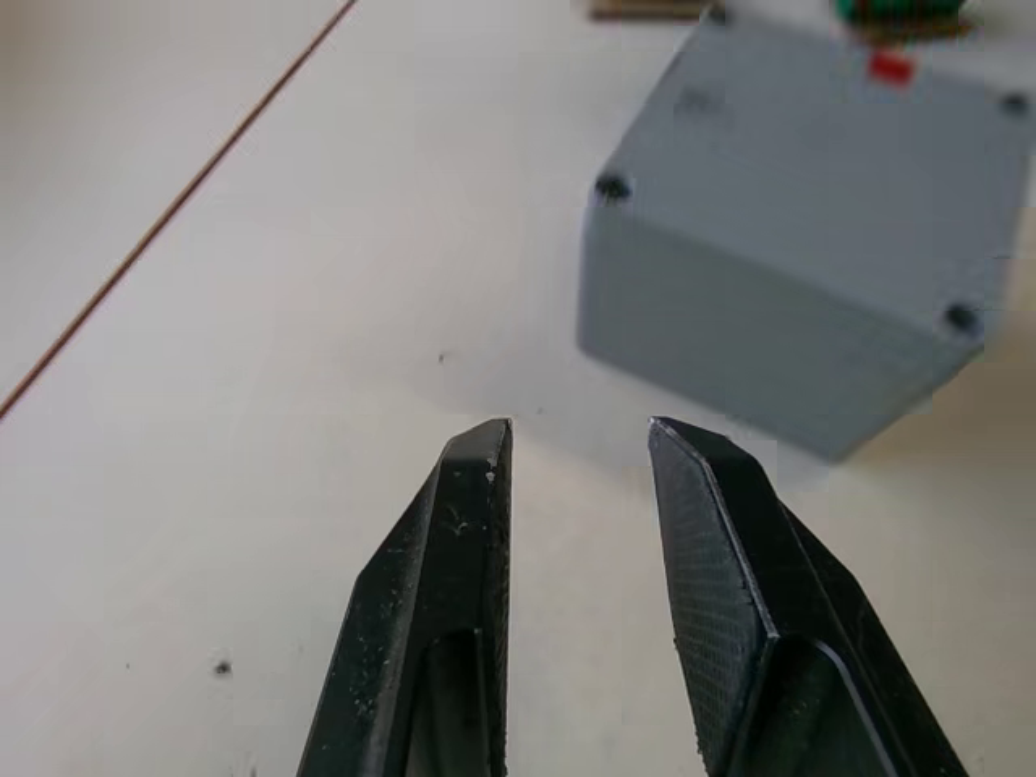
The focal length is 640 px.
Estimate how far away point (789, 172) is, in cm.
12.9
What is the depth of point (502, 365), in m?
0.168
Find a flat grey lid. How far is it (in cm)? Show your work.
Location: (842, 152)
Edges: (655, 92), (1016, 231)
Apparent size = √((1016 - 655)² + (231 - 92)²) = 387 px
Actual size ≈ 7.7 cm
Distance from the camera = focal length × actual size / apparent size = 640 × 7.7 / 387 = 12.7 cm
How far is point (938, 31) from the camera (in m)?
0.230
